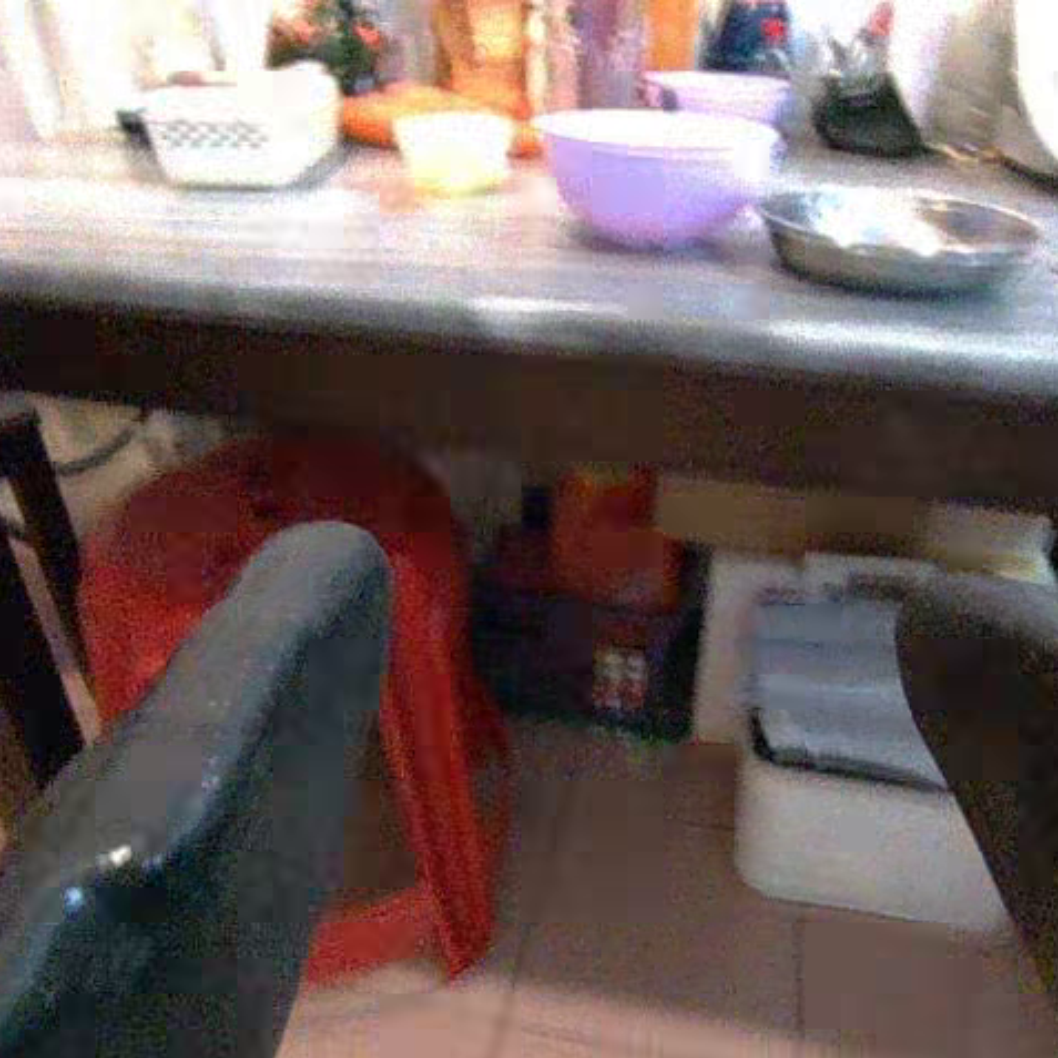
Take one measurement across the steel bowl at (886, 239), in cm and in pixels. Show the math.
True size: about 12.8 cm
Opposite edges: (771, 231), (1031, 251)
Apparent size = sqrt((1031 - 771)^2 + (251 - 231)^2) = 261 px
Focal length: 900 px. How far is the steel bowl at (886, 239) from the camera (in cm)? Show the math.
Distance from the camera = focal length * true size / apparent size = 900 * 12.8 / 261 = 44.1 cm
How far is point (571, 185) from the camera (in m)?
0.50
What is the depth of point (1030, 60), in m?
0.71
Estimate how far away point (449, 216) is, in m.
0.58
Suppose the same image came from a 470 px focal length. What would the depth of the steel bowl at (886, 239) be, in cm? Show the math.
Distance from the camera = focal length * true size / apparent size = 470 * 12.8 / 261 = 23.0 cm
